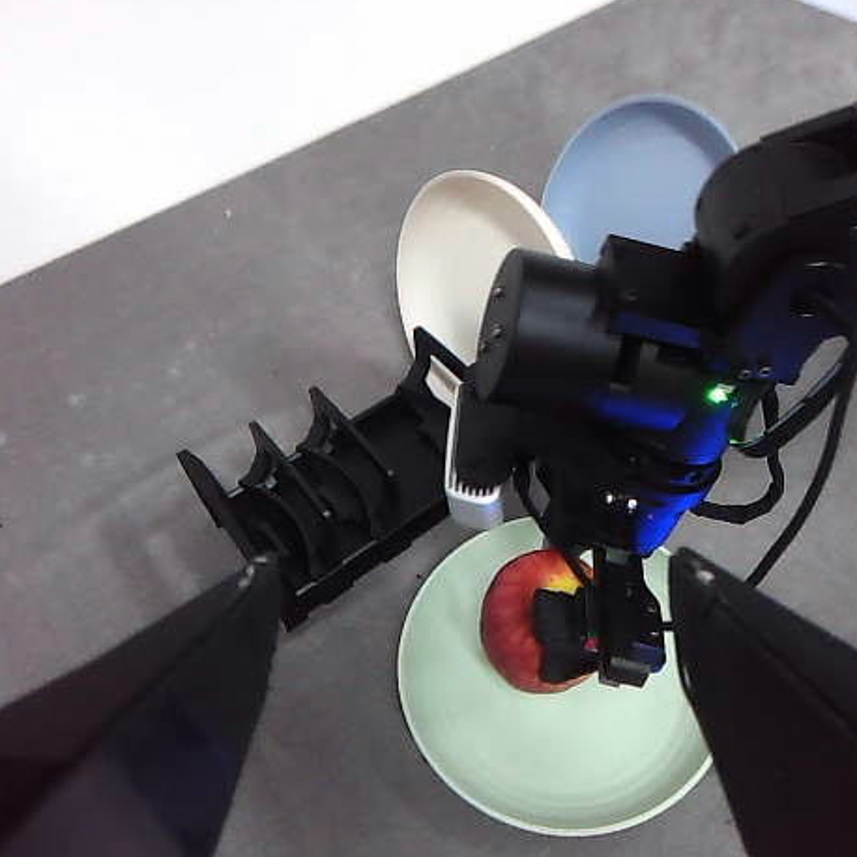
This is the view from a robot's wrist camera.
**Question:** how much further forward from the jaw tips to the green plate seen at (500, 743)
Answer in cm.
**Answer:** 28.6 centimetres

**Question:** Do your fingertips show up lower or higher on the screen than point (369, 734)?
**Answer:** higher

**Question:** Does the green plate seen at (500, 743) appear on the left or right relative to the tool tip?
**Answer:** right

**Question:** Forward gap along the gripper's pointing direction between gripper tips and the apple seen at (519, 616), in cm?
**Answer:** 30.9 centimetres

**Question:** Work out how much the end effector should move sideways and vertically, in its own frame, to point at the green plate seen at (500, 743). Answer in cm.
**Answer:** right by 1.5 centimetres; down by 28.8 centimetres

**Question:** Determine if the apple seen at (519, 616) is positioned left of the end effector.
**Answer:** nope

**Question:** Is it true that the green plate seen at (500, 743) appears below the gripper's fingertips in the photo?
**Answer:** yep

